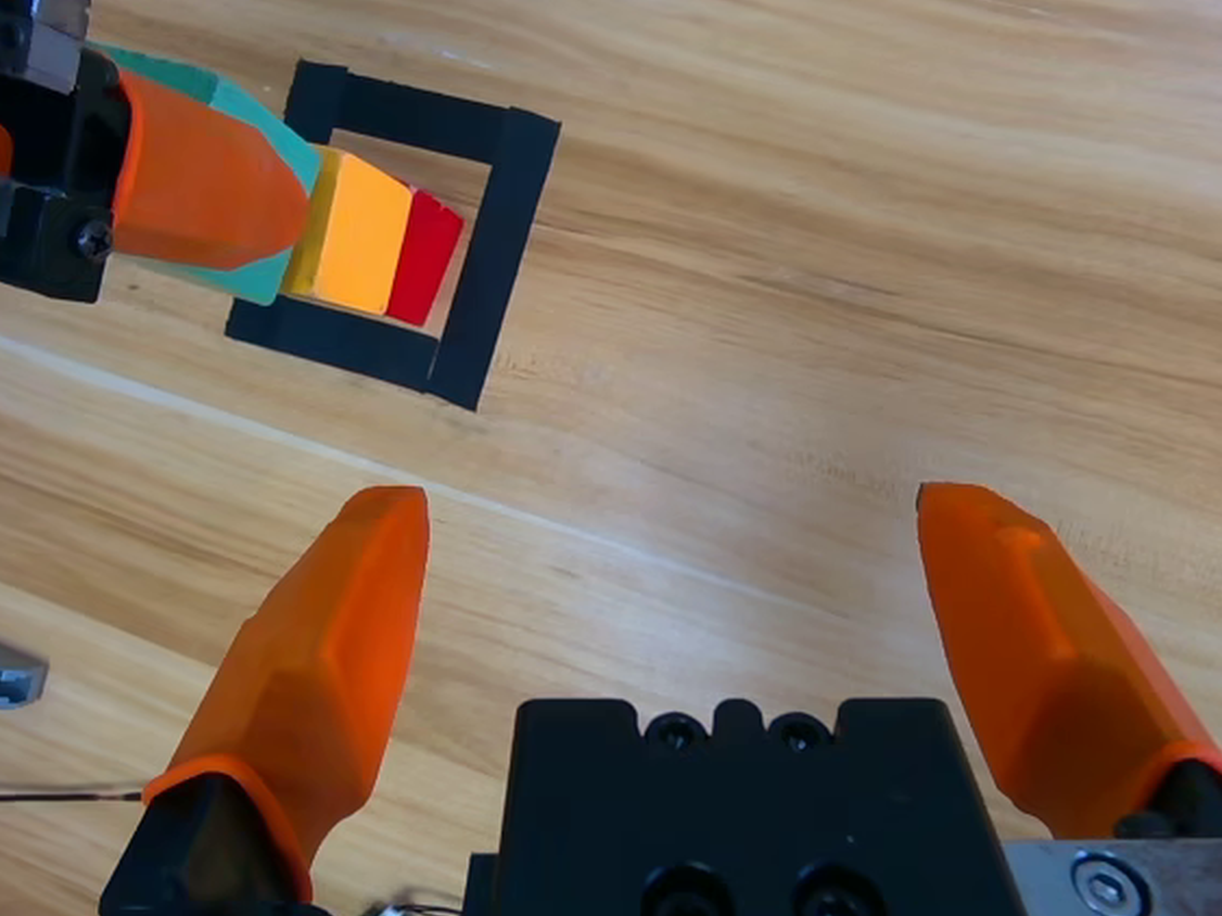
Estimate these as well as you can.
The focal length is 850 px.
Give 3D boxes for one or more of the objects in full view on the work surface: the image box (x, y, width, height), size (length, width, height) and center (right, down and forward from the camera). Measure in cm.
- red block: [386, 189, 78, 137], [3.9, 0.5, 3.6], [-6.0, -6.3, 27.9] cm

